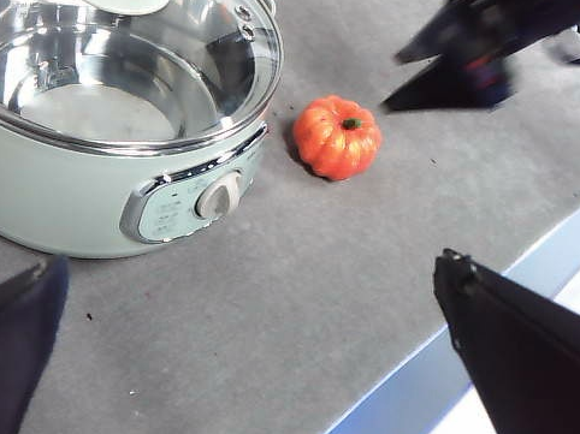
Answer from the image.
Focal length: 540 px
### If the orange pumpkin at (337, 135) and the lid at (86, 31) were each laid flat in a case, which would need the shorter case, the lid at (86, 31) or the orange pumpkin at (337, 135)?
the orange pumpkin

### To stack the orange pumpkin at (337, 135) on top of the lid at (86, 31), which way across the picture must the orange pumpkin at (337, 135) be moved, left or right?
left

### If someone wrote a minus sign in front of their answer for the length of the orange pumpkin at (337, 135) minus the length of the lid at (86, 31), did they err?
no

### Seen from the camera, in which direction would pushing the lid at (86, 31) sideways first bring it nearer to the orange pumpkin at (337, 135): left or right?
right

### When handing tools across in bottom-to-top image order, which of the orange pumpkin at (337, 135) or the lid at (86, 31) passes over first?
the orange pumpkin

